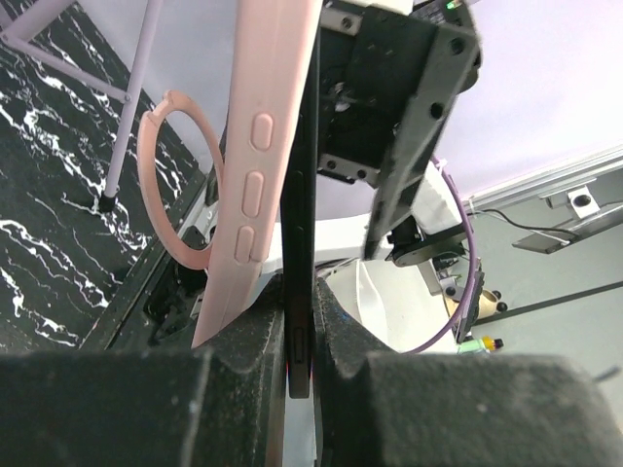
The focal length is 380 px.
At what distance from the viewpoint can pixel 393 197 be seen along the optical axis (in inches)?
7.00

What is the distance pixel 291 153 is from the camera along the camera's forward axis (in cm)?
8.8

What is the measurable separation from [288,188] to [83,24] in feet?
2.247

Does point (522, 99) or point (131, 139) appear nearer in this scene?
point (131, 139)

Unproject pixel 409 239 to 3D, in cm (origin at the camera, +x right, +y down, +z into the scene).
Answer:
(14.9, 0.5, 54.2)

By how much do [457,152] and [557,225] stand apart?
240 mm

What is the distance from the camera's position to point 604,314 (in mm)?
2477

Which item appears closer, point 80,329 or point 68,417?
point 68,417

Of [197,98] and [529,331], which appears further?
[529,331]

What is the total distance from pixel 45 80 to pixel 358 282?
101.6 cm

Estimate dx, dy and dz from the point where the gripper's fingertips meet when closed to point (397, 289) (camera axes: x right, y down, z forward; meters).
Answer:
(0.717, 0.387, 2.775)

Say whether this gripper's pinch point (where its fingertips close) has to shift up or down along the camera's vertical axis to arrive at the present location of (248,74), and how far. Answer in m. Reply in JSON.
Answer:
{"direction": "up", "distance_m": 0.049}

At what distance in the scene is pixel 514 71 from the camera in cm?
63.9

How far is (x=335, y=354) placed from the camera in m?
0.073

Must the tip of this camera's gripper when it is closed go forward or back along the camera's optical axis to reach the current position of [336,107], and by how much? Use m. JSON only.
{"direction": "forward", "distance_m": 0.078}

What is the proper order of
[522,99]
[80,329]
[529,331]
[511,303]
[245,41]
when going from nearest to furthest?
[245,41] < [80,329] < [522,99] < [529,331] < [511,303]

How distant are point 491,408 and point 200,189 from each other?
741 mm

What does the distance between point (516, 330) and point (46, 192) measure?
2913 millimetres

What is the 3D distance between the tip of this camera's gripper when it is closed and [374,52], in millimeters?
135

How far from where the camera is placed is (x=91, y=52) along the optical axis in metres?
0.587

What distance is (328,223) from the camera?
55.3 centimetres

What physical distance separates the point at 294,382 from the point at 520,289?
314.0 centimetres

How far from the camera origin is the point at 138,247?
0.534 meters

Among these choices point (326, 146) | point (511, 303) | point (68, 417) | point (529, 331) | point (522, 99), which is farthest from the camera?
point (511, 303)

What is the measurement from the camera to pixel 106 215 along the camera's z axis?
503 mm

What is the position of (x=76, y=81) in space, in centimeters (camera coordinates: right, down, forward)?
(-32.4, -22.1, 53.6)

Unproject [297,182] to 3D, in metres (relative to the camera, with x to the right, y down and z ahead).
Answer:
(-0.002, -0.013, 0.092)
